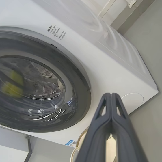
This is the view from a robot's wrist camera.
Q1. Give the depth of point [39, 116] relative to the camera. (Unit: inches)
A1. 25.0 in

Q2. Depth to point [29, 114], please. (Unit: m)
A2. 0.639 m

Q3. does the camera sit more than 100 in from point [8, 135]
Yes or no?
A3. no

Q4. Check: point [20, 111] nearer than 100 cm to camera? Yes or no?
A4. yes

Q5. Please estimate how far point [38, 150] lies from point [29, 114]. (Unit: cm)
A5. 100.8 cm

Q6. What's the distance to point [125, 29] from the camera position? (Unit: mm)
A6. 1021 mm

